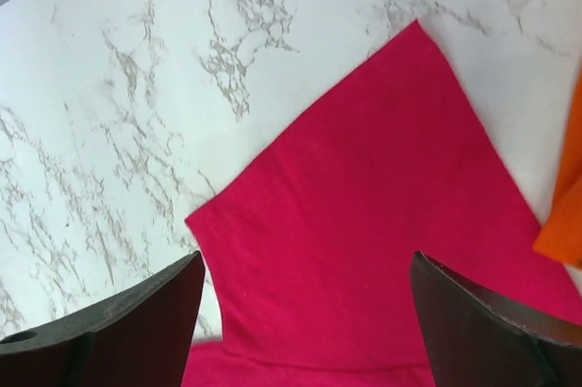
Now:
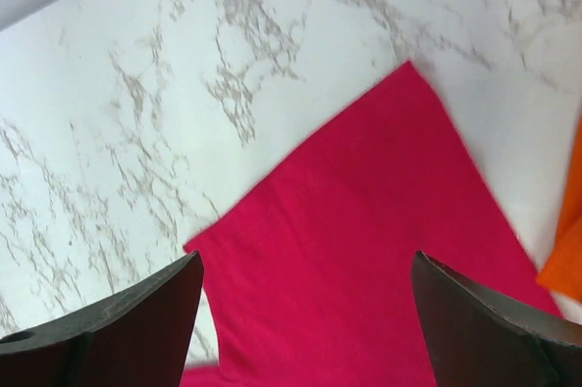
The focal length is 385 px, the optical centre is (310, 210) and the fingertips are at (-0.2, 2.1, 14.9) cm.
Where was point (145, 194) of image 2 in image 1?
[141, 173]
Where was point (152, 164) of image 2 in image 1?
[147, 142]
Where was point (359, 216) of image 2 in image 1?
[362, 184]
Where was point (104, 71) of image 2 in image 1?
[97, 48]
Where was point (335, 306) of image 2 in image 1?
[339, 277]
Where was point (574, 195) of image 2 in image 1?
[571, 159]
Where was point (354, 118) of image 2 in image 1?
[359, 83]
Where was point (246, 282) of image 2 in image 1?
[249, 255]
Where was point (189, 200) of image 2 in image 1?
[185, 177]
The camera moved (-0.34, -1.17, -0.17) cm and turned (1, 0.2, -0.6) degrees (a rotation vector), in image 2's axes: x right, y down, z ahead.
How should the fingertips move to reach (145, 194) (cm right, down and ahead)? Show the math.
Same point in image 1: (141, 173)
Lens distortion: small
Without the rotation = (141, 173) rotated by (-1, -0.2, 0.6) degrees = (140, 178)
Parallax in y = 178 - 194 = -16 px
Pixels from centre = 178 - 210 = -32 px
Depth = (focal length · move down - pixels from centre · move ahead) / parallax = (385 · (-1.17) - (-32) · (-0.17)) / (-16) = (-450.45 - 5.44) / (-16) = -455.89 / (-16) = 28.5 cm
Right of the camera = (x - centre x) · depth / focal length = (145 - 310) · 28.5 / 385 = -12.2 cm
Down from the camera = (y - centre y) · depth / focal length = (194 - 210) · 28.5 / 385 = -1.2 cm
Offset = (right, down, depth) - fingertips = (-12.2, -1.2, 28.5) - (-0.2, 2.1, 14.9) = (-12.0, -3.3, 13.6) cm
Would the fingertips close on that exact spot? no
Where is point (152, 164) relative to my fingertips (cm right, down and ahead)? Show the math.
Same point in image 1: (147, 142)
Lens distortion: small
Without the rotation = (147, 142) rotated by (-1, -0.2, 0.6) degrees = (147, 147)
Parallax in y = 147 - 164 = -17 px
Pixels from centre = 147 - 210 = -63 px
Depth = (focal length · move down - pixels from centre · move ahead) / parallax = (385 · (-1.17) - (-63) · (-0.17)) / (-17) = (-450.45 - 10.71) / (-17) = -461.16 / (-17) = 27.1 cm
Right of the camera = (x - centre x) · depth / focal length = (152 - 310) · 27.1 / 385 = -11.1 cm
Down from the camera = (y - centre y) · depth / focal length = (164 - 210) · 27.1 / 385 = -3.2 cm
Offset = (right, down, depth) - fingertips = (-11.1, -3.2, 27.1) - (-0.2, 2.1, 14.9) = (-10.9, -5.3, 12.2) cm
Would the fingertips close on that exact spot? no
